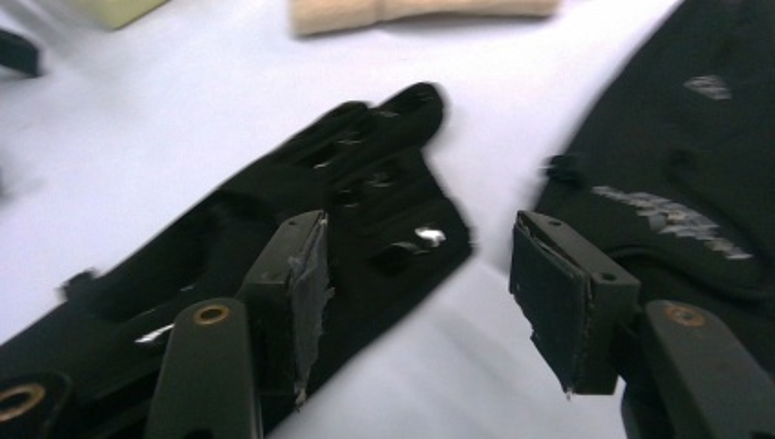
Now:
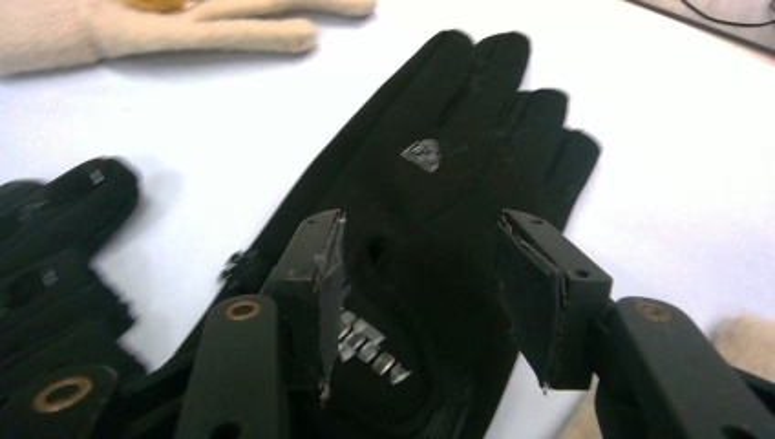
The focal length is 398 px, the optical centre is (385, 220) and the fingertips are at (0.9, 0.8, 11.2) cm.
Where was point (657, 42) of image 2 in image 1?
out of view
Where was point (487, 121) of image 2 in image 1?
[763, 61]
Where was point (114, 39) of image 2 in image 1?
[399, 2]
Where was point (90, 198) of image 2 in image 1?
[421, 111]
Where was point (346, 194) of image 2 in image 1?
[642, 118]
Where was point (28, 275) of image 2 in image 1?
[390, 161]
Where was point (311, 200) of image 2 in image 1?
[611, 120]
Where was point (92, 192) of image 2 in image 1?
[422, 107]
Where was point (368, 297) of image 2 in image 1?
[684, 194]
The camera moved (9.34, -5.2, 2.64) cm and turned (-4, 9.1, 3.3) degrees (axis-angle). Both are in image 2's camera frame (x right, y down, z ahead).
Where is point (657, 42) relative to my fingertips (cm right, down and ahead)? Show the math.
Match in image 1: out of view, so can't triangulate
Depth by eye ~ 21.6 cm
Right of the camera ~ 14.9 cm
Down from the camera ~ -9.8 cm
From the fingertips = (right, down, depth) - fingertips = (14.9, -9.8, 21.6) - (0.9, 0.8, 11.2) = (14.0, -10.6, 10.4) cm
Between the fingers? no
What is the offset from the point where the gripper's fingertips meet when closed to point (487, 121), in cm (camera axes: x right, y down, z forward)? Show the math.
Match in image 1: (763, 61)
Lens distortion: small
With the camera's turn undone = (763, 61) rotated by (4, -9.1, -3.3) degrees = (658, 32)
Shift in x = 658 - 487 = 171 px
Pixels from centre = 658 - 385 = 273 px
Depth = (focal length * move right - pixels from centre * move ahead) / shift = (398 * 9.34 - 273 * 2.64) / 171 = (3717.32 - 720.72) / 171 = 2996.6 / 171 = 17.5 cm
Right of the camera = (x - centre x) * depth / focal length = (487 - 385) * 17.5 / 398 = 4.5 cm
Down from the camera = (y - centre y) * depth / focal length = (121 - 220) * 17.5 / 398 = -4.4 cm
From the fingertips = (right, down, depth) - fingertips = (4.5, -4.4, 17.5) - (0.9, 0.8, 11.2) = (3.6, -5.2, 6.3) cm
Between the fingers? no
